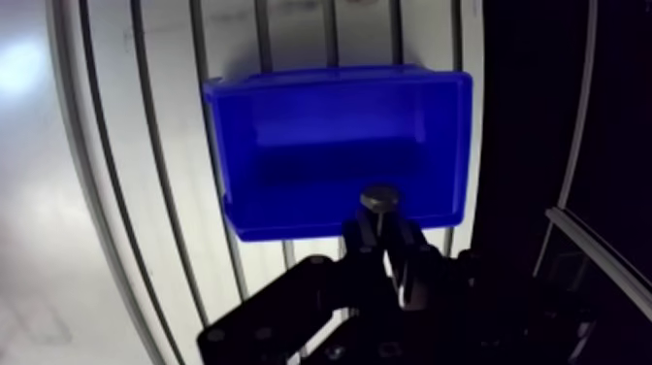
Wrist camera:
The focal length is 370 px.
Q1. Compute the norm of the vector from the surface at <68, 178> to the blue bin near <320, 126>.
[a] 0.232 m [b] 0.444 m
A1. a

Q2. How far from the camera would you say the blue bin near <320, 126> is?
[a] 0.286 m [b] 0.441 m
A2. a

Q3. Which is closer to where the photo was taken from, the surface at <223, 311> or the surface at <68, 178>?
[a] the surface at <68, 178> [b] the surface at <223, 311>
A3. a

Q4. distance the surface at <155, 121> and the surface at <24, 209>
[a] 0.182 m [b] 0.118 m
A4. a

Q5. Let me check the distance from the surface at <223, 311> to the surface at <44, 290>.
[a] 0.222 m [b] 0.366 m [c] 0.135 m
A5. a

